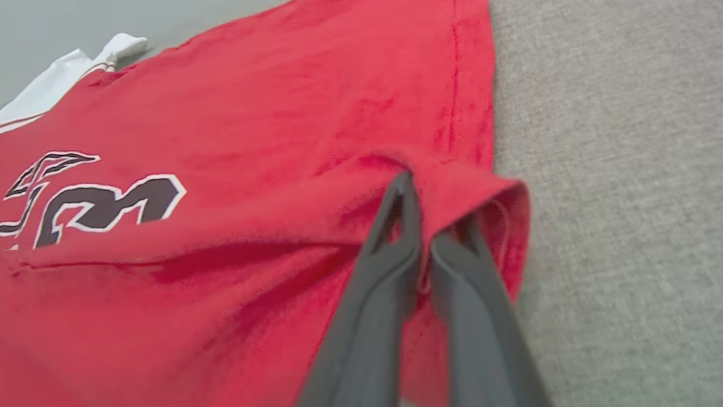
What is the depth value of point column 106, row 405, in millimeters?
About 149 mm

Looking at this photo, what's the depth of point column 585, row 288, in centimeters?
About 10.8 cm

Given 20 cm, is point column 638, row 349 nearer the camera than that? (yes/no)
Yes

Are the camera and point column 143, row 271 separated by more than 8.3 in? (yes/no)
No

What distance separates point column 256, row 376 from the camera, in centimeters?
About 13.4 cm

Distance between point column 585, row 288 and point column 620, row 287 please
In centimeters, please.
About 0.8 cm

